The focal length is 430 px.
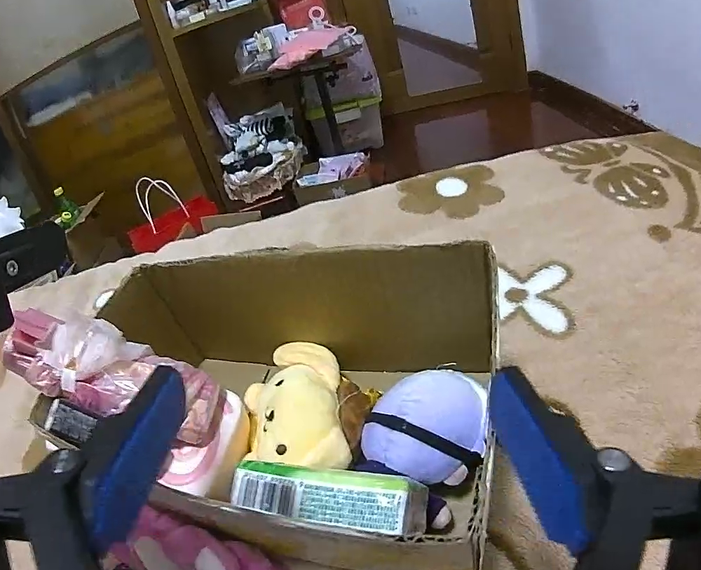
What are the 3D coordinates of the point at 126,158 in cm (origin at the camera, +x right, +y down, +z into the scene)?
(-82.0, -45.5, 138.5)

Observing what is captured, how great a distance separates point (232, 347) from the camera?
32.6cm

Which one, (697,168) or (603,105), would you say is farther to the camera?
(603,105)

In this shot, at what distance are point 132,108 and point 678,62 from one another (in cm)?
186.7

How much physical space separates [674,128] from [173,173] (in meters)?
1.796

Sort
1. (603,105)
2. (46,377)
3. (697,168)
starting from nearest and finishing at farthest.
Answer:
1. (46,377)
2. (697,168)
3. (603,105)

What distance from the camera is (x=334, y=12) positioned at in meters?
1.604

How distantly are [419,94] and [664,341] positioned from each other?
1.957 metres

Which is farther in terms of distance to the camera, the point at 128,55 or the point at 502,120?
the point at 502,120

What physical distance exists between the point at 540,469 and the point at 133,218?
1.713 metres

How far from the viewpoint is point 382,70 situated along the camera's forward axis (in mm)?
1806

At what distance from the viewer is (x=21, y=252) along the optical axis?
0.379 ft

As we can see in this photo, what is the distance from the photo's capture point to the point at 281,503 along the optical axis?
0.159 m

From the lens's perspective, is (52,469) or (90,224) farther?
(90,224)

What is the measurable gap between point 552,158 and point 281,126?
46.12 inches

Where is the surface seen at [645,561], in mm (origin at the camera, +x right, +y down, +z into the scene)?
(159, 152, 156)

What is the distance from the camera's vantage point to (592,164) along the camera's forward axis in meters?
0.436

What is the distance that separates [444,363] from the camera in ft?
0.908

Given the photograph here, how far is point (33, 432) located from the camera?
330 mm

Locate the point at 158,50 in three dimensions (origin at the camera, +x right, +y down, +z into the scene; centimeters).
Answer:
(-60.0, -72.5, 111.5)

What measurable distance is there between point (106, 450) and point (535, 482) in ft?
0.284

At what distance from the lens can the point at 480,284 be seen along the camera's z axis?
0.223 meters

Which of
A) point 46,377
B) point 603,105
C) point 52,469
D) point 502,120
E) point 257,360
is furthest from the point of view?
point 502,120
